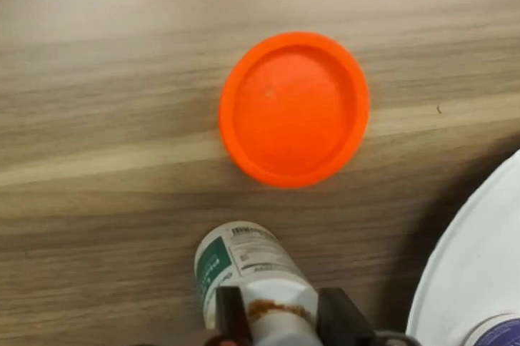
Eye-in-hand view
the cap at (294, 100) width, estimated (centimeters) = 5.0
